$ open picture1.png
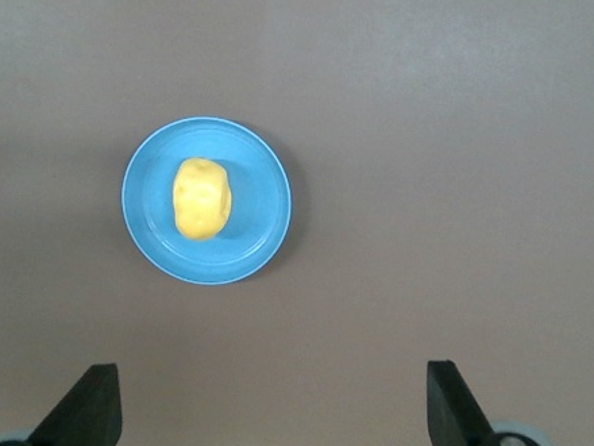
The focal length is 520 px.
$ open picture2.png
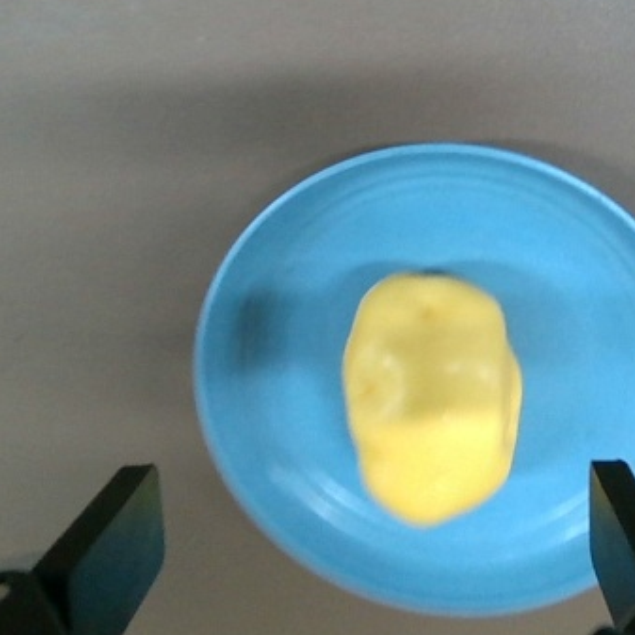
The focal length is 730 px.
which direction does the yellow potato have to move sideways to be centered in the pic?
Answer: Left
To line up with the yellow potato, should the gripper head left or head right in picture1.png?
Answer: Left
